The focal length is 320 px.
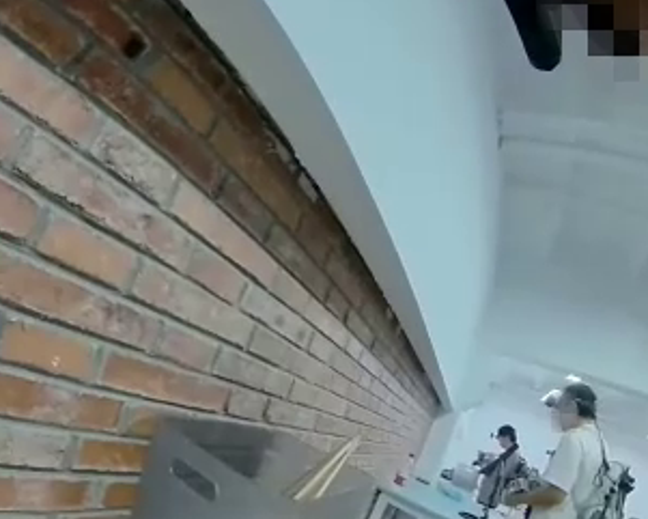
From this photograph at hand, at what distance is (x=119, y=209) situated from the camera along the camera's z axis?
0.349 m

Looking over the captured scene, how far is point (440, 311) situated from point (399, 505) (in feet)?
3.769

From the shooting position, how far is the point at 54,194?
11.28 inches

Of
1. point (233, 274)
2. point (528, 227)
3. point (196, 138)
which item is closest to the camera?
point (196, 138)

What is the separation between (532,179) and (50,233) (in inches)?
111.50

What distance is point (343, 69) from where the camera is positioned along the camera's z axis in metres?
0.453

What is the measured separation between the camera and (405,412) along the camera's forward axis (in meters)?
1.631

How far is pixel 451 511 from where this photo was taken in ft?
4.764

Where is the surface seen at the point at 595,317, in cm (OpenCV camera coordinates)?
(256.0, 35.9, 263.3)

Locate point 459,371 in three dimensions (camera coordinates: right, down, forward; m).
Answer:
(0.967, 0.732, 2.116)

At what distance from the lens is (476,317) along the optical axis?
2319 mm

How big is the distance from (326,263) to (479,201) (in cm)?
112.6

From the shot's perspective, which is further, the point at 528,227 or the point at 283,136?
the point at 528,227

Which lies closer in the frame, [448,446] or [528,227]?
[448,446]

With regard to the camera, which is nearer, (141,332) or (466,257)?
(141,332)

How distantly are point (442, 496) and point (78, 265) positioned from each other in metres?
2.465

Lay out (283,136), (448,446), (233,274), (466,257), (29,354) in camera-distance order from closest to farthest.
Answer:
(29,354), (233,274), (283,136), (466,257), (448,446)

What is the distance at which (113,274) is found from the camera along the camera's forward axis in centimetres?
34.3

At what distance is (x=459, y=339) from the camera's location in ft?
5.735

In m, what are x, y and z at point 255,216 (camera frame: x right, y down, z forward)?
(-0.110, -0.072, 0.541)

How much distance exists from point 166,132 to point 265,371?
1.426 feet

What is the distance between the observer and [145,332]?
379 millimetres

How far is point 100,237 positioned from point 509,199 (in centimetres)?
296.9
